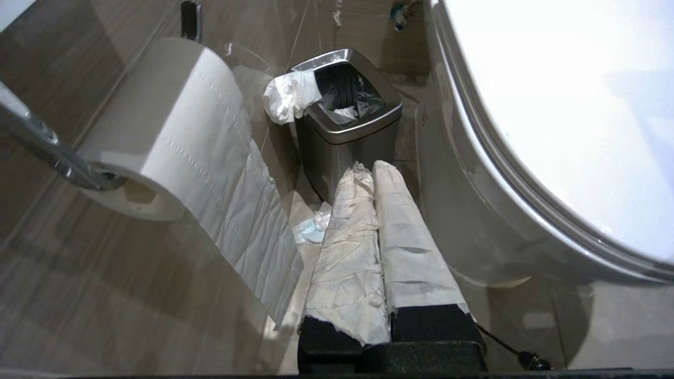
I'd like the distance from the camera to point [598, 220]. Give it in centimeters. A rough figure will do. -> 33
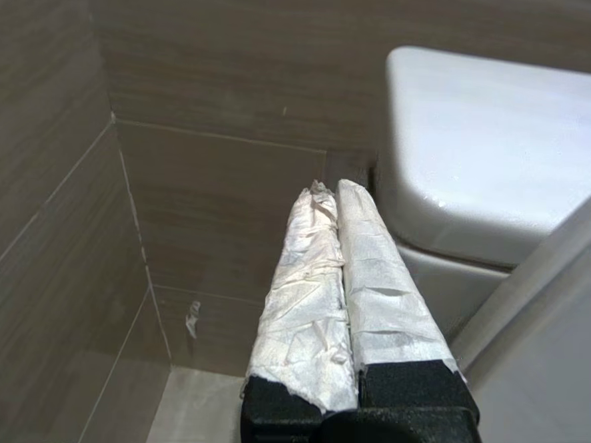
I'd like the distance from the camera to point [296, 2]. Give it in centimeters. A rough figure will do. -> 35
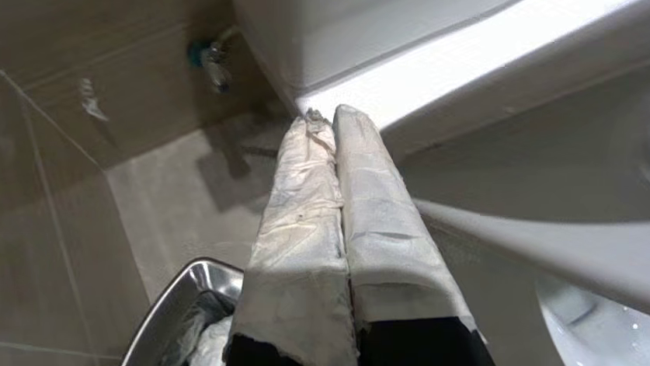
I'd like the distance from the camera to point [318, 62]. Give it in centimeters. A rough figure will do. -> 40
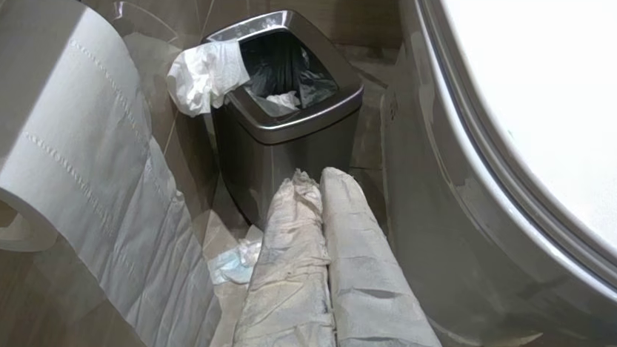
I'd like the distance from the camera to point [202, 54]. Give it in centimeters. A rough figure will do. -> 63
